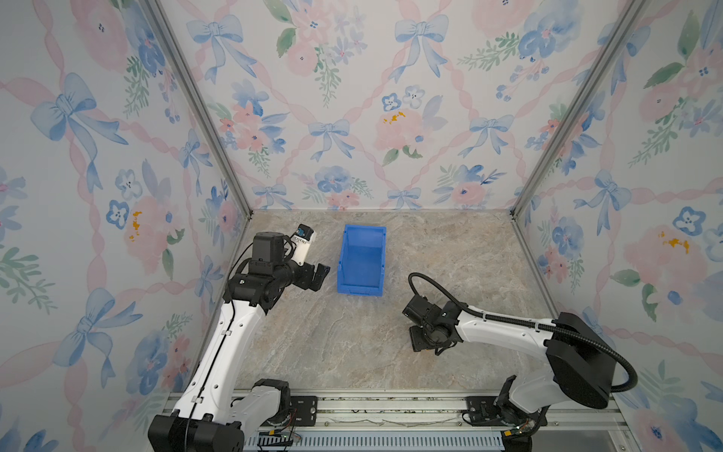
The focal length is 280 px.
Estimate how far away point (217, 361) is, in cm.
42.7
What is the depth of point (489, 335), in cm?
54.5
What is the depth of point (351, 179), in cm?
113.9
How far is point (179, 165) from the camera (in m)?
0.83
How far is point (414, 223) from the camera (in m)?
1.19
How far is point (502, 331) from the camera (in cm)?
52.8
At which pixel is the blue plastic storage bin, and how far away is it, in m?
(366, 245), 1.108 m
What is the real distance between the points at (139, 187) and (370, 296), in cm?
70.3
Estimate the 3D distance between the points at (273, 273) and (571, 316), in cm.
54.2
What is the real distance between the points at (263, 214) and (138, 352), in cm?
68.5
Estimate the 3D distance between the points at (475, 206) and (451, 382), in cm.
75.1
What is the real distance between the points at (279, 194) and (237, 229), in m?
0.23
